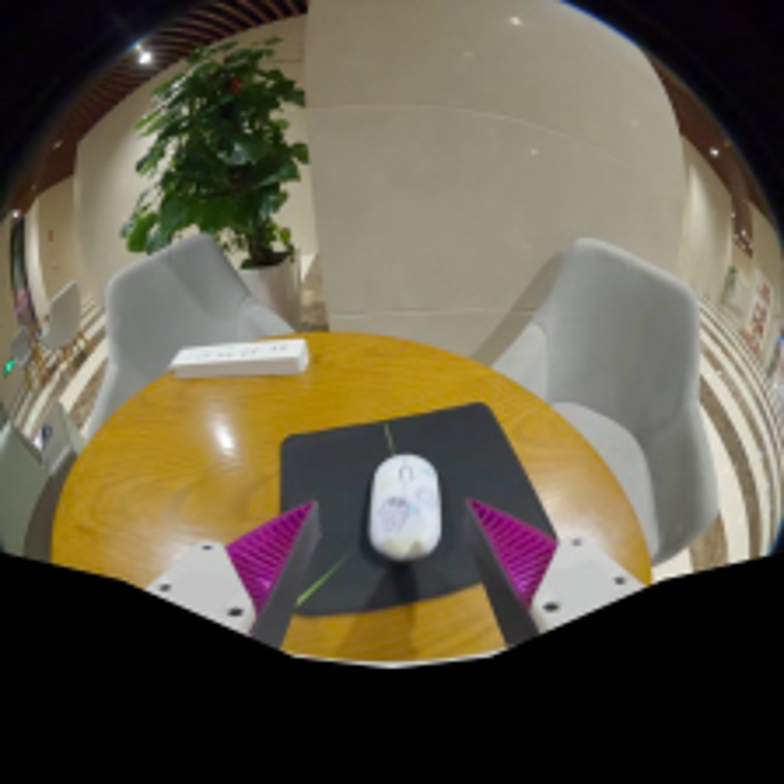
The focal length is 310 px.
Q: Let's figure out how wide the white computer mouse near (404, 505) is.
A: 5.2 centimetres
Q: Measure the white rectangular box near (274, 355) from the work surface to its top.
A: 2.9 centimetres
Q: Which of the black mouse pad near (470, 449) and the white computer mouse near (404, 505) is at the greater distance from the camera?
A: the black mouse pad
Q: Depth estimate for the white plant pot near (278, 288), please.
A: 153.7 centimetres
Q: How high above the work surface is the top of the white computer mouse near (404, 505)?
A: 3.0 centimetres
